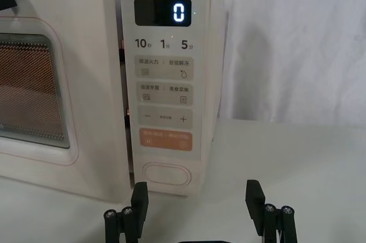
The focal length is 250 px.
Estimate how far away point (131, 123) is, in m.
0.272
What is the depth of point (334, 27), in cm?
50.6
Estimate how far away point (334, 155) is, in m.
0.408
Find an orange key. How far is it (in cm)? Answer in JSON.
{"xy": [165, 137], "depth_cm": 27.1}
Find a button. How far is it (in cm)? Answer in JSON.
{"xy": [167, 175], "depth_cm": 29.0}
